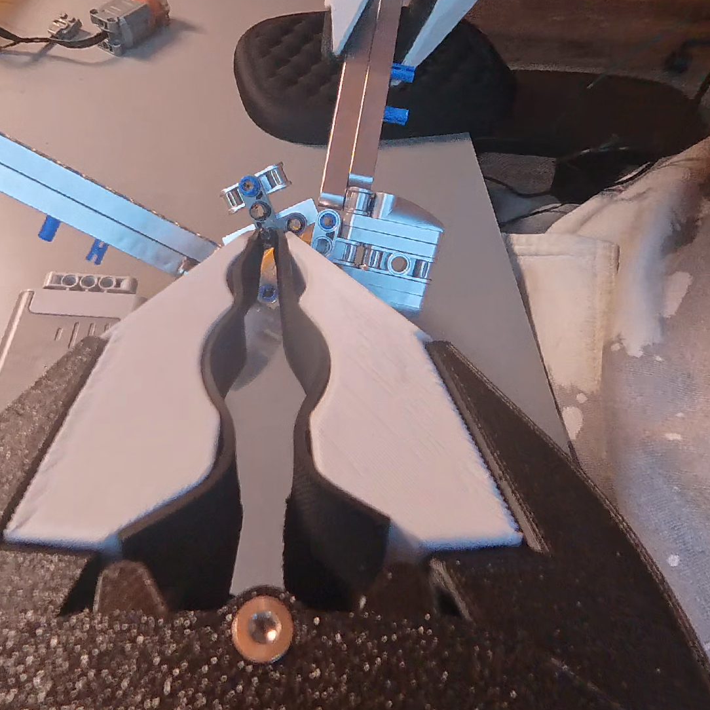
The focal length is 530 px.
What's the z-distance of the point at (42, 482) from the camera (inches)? 2.6 in
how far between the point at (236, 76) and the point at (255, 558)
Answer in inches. 11.4 in
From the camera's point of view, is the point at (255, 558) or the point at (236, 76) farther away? The point at (236, 76)
